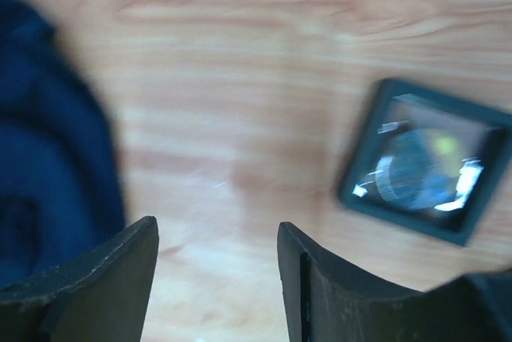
For the black square box, the width is 0.07 metres.
Of the pair the black square box and the garment, the one farther out is the garment.
